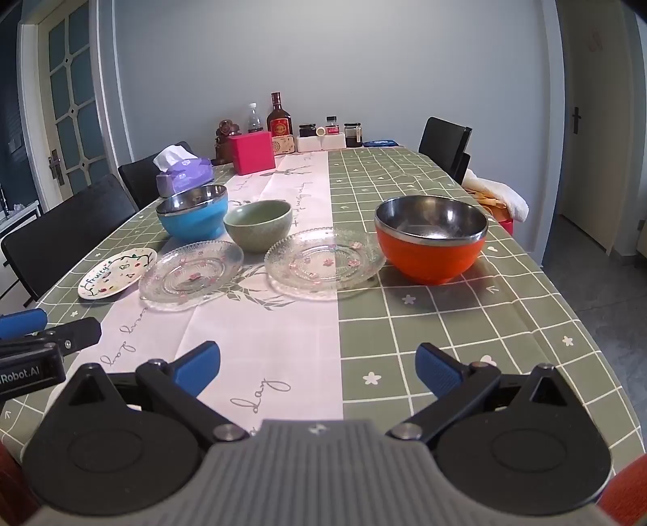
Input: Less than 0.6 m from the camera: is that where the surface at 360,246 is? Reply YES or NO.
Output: YES
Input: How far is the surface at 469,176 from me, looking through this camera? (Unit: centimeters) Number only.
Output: 104.0
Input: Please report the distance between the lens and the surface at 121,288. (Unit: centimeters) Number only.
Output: 37.0
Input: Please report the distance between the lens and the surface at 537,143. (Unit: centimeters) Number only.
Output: 110.2
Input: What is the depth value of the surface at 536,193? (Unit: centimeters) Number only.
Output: 123.7
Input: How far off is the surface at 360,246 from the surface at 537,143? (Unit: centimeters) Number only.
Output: 136.8
